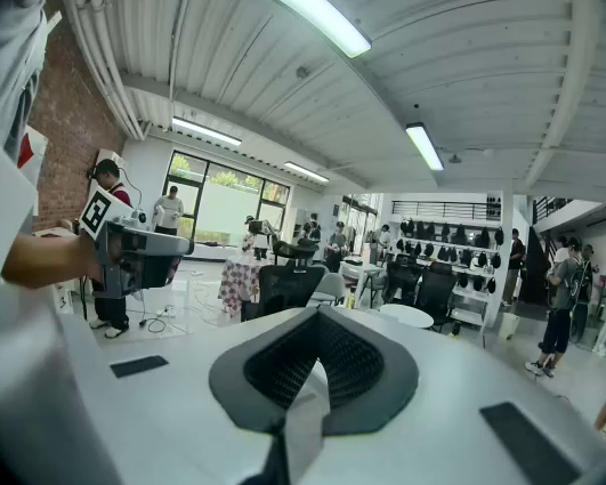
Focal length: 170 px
Operator: Looking at this photo, what's the depth of point (405,307), in m? Just the number.
Robot: 1.57
Operator: Check whether point (385,217) lies at a greater depth than point (420,307). Return a boolean.
Robot: True
Operator: How far does the camera sit from point (280,178), in m? Just the number.
Robot: 5.04
Operator: How far does point (420,307) sit from point (418,301), in m? Just the number.
Robot: 0.12
Operator: distance from camera to point (209,178), in m? Just the number.
Robot: 4.12
Operator: Estimate the camera's range to point (179,108). (in m) Just the number.
Robot: 2.16
